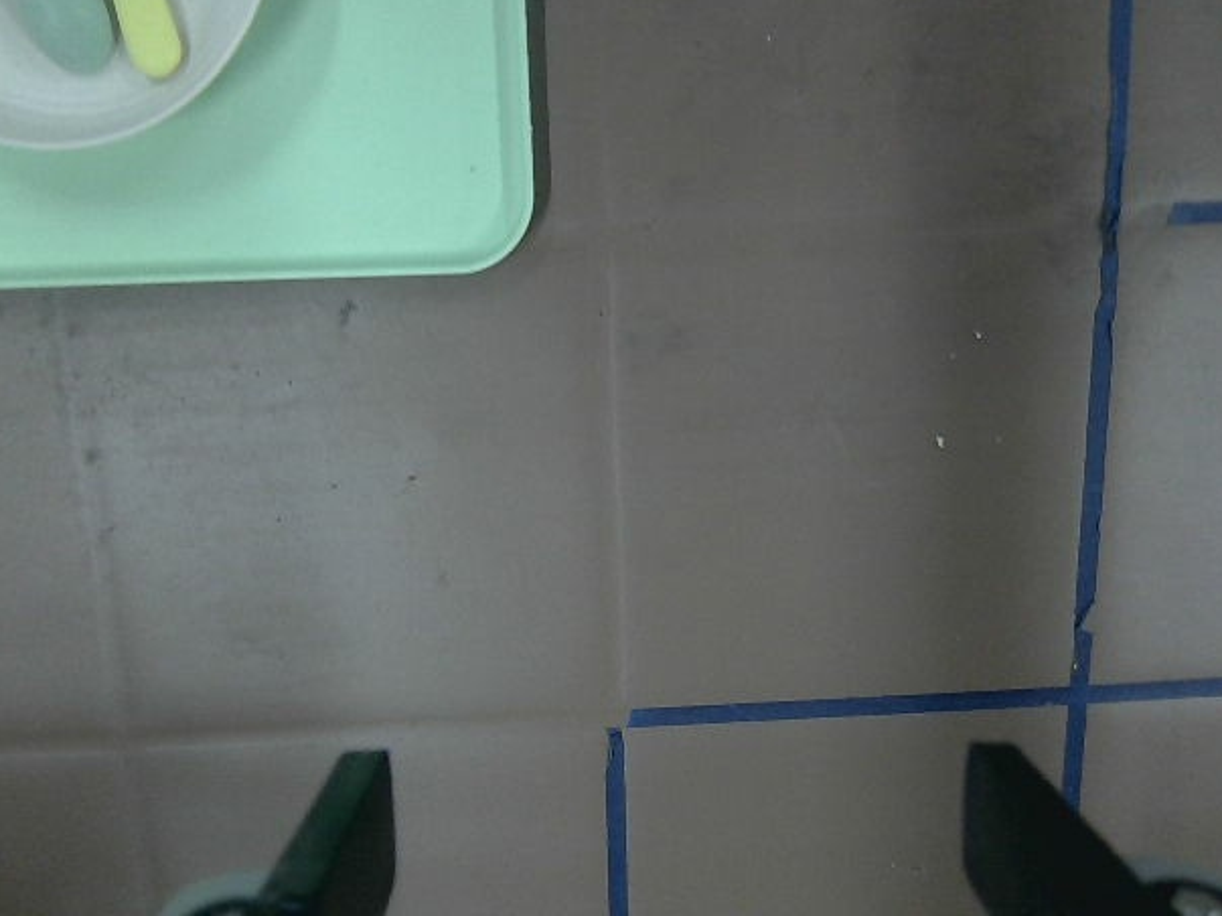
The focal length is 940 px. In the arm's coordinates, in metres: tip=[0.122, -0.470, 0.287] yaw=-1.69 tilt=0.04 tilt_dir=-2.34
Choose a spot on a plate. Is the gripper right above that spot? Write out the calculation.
Plate: pixel (13, 96)
Spot straight below the gripper: (613, 474)
Error right in the image ~ -0.256 m
Error up in the image ~ 0.177 m
Image right, in the arm's axes = (cos(yaw), sin(yaw)) = (cos(-1.69), sin(-1.69)) = (-0.119, -0.993)
Image up, in the arm's axes = (-sin(yaw), cos(yaw)) = (0.993, -0.119)
Move = error right * image right + error up * image up = -0.256 * (-0.119, -0.993) + 0.177 * (0.993, -0.119) = (0.206, 0.233) m
Target = tip + move = (0.122, -0.470) + (0.206, 0.233) = (0.328, -0.237) m
Length of the move = sqrt(0.206**2 + 0.233**2) = 0.311 m
Lined up (within 0.02 m)? 0.311 >= 0.02, so no
